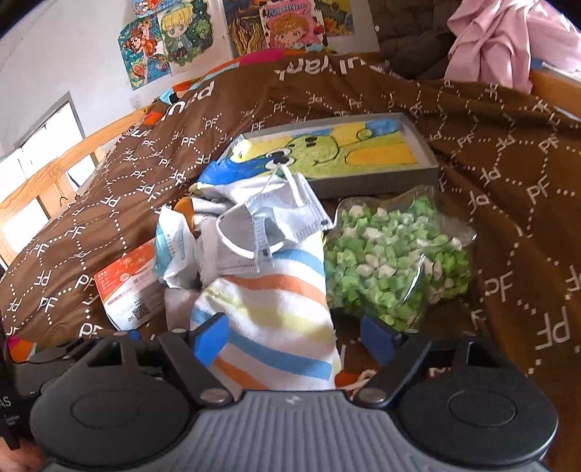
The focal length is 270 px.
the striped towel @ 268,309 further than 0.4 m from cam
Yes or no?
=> no
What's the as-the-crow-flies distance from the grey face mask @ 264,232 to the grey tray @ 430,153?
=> about 0.296 m
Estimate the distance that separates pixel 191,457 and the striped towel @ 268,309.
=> about 0.140 m
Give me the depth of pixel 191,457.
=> about 0.036 m
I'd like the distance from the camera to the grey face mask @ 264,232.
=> about 0.173 m
